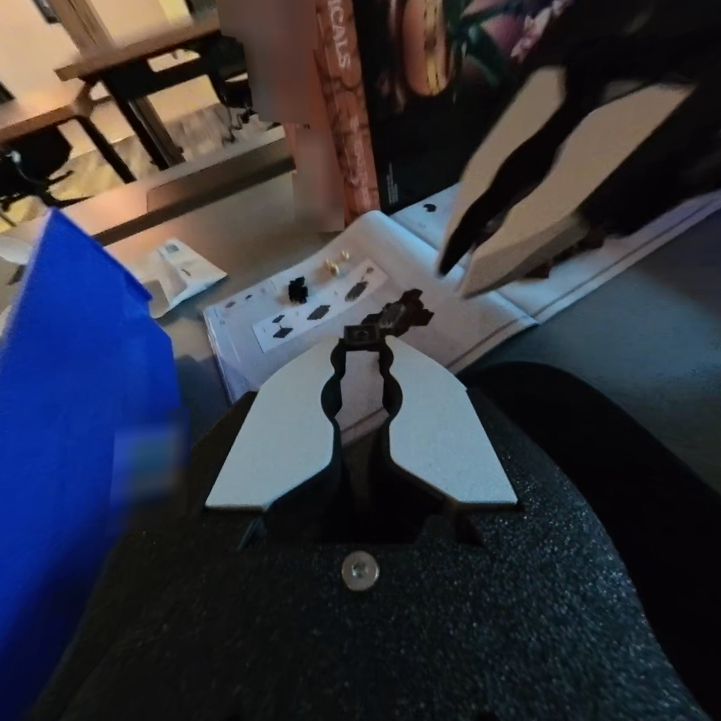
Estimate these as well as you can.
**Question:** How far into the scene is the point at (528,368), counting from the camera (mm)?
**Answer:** 167 mm

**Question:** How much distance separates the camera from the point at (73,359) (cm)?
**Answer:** 12.0 cm

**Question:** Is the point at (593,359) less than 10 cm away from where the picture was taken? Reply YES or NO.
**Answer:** NO

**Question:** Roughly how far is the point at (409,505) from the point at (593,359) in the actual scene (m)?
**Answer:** 0.162 m

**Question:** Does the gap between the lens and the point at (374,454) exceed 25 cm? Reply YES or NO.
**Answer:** NO

